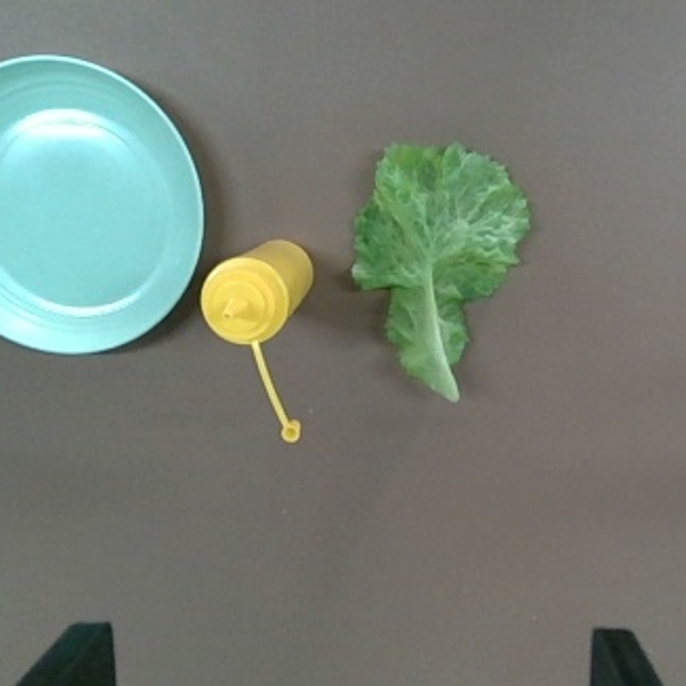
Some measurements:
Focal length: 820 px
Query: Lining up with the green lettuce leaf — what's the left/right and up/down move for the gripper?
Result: right 3.1 centimeters; up 9.5 centimeters
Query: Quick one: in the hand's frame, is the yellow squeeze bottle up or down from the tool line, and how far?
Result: up 6.1 centimeters
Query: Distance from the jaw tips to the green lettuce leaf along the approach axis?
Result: 40.0 centimeters
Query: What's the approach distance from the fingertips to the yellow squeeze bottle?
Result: 27.2 centimeters
